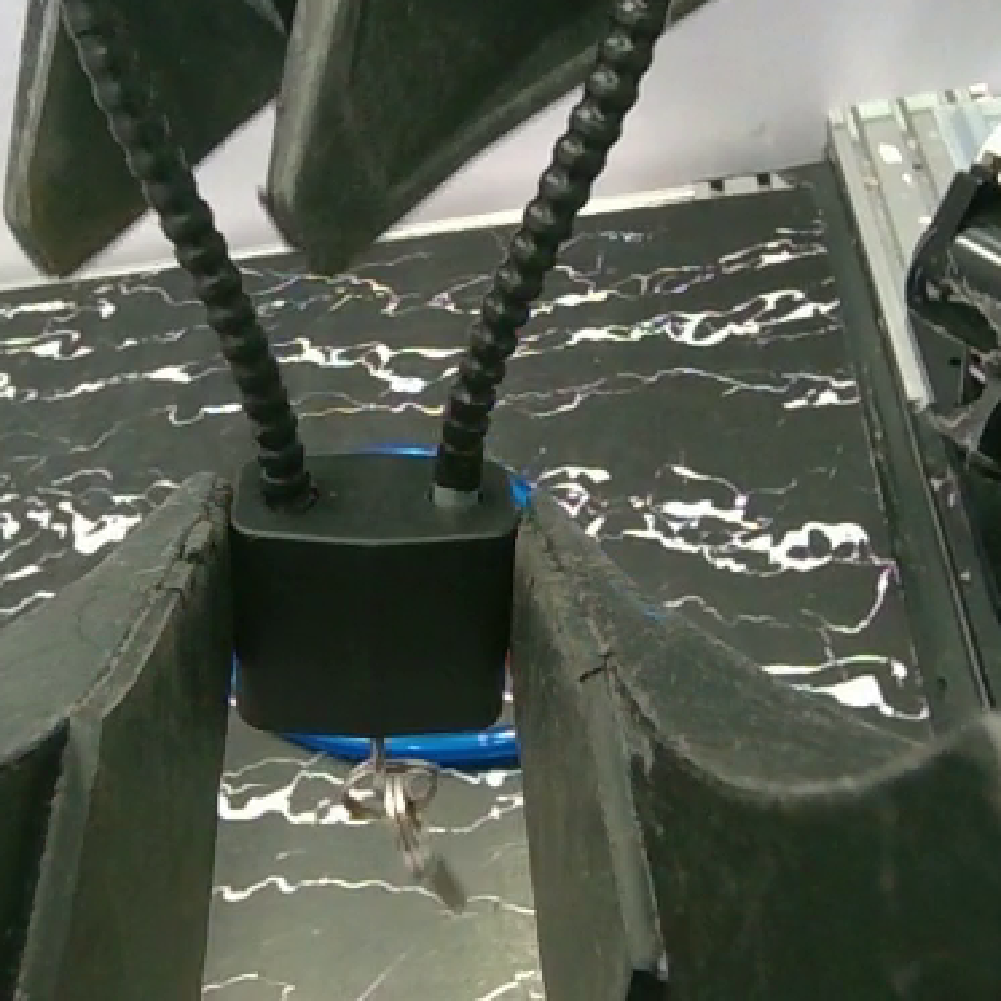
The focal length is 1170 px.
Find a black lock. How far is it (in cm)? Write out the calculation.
Location: (377, 572)
Endpoints: (375, 454), (375, 736)
Size in the image = 736 - 454 = 282 px
True size ≈ 3.3 cm
Distance from the camera = focal length · true size / size in the image = 1170 · 3.3 / 282 = 13.7 cm
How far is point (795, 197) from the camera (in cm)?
71.4
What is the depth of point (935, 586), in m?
0.504
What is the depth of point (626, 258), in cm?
71.7
